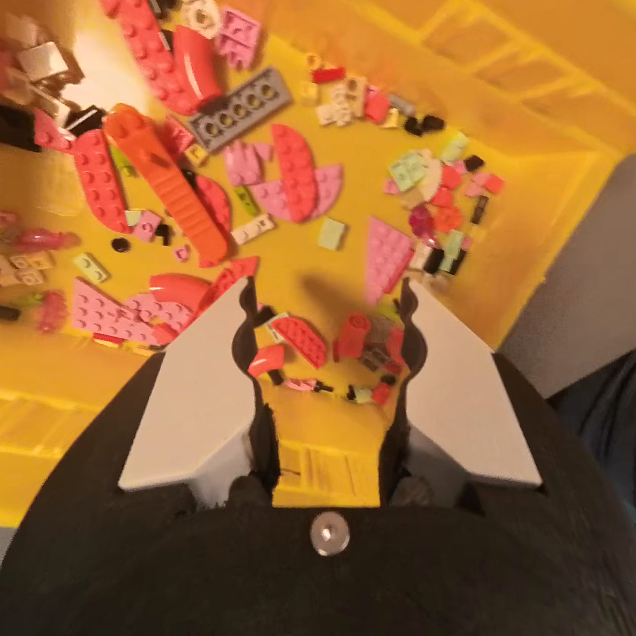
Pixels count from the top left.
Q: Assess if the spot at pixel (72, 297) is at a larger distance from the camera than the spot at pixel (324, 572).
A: Yes
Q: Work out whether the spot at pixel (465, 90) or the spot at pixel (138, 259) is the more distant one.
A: The spot at pixel (138, 259)
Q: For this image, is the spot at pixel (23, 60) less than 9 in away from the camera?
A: Yes
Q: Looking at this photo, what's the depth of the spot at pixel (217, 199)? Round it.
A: 7 in
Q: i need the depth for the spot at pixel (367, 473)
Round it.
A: 7 in
